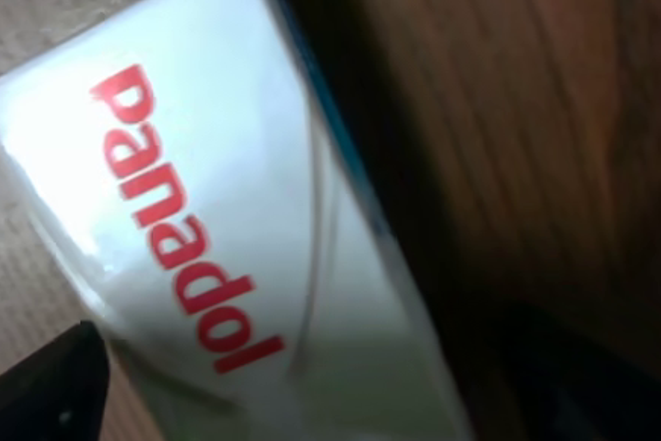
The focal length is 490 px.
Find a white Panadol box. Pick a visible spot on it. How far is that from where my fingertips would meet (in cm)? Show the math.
Where the fingertips would meet: pixel (293, 354), depth ≈ 9.5 cm
White Panadol box: pixel (166, 132), depth ≈ 7.0 cm
Ahead = object depth - fingertip depth = 7.0 - 9.5 = -2.5 cm
Right of the fingertips ≈ -1.8 cm
Down from the fingertips ≈ -4.1 cm
Total distance = √(ahead² + right² + down²) = √((-2.5)² + (-1.8)² + (-4.1)²) = 5.1 cm
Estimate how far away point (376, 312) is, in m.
0.075
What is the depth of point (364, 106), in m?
0.090
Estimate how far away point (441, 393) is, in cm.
7.8
